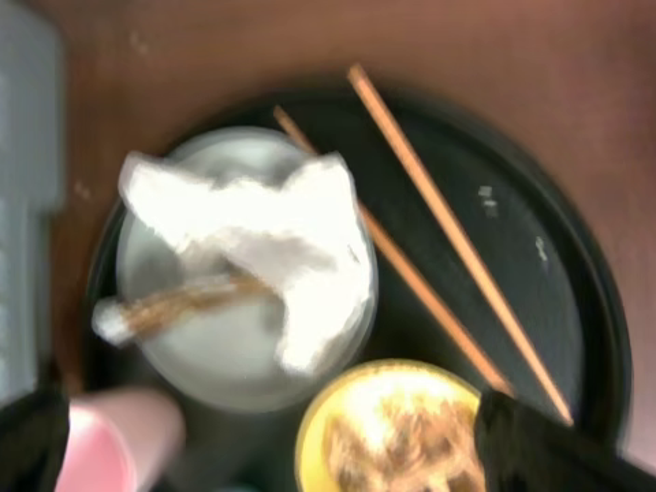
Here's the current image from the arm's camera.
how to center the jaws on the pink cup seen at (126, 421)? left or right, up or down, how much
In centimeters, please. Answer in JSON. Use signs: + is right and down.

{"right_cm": -9.0, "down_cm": 14.3}

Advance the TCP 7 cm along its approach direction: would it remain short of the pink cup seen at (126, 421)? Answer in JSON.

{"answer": true}

